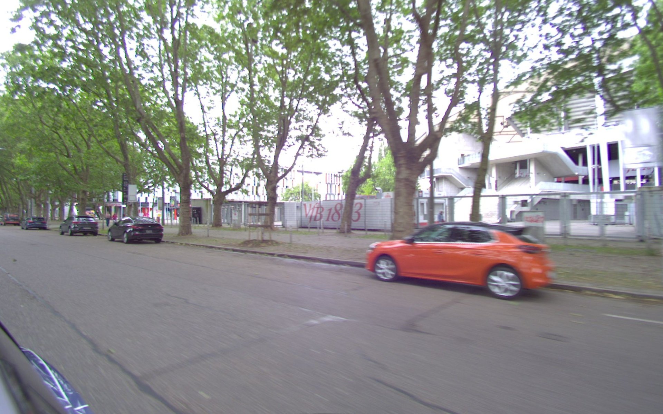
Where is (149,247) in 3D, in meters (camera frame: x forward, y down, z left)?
(16.24, 1.91, 8.36)

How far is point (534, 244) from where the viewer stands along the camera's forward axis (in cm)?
637

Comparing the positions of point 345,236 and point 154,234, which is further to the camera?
point 345,236

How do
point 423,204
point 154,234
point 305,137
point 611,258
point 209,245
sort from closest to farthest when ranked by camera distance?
point 611,258 → point 209,245 → point 154,234 → point 305,137 → point 423,204

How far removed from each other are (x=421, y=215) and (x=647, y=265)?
67.0 feet

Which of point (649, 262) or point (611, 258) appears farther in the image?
point (611, 258)

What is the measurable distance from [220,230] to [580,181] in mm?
62220

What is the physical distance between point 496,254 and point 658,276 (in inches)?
197

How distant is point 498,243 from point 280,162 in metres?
24.8

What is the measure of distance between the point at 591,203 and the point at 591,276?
38441mm

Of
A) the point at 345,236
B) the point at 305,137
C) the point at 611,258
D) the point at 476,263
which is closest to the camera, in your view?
the point at 476,263

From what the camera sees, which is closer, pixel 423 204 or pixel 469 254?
pixel 469 254

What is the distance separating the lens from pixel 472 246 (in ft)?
22.4

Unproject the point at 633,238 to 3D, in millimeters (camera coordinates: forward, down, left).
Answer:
(18514, 1717, -16524)

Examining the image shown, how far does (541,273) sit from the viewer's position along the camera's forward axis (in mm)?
6173

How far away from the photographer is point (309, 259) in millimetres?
12177

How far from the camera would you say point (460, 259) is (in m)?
6.95

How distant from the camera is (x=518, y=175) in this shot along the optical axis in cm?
7094

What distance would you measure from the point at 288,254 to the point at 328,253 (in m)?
1.53

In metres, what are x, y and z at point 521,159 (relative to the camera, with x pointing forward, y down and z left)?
(57.18, -7.43, -32.47)

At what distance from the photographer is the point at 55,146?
35486 millimetres

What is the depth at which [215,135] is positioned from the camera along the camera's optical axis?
32146 millimetres

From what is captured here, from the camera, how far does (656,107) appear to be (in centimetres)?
709
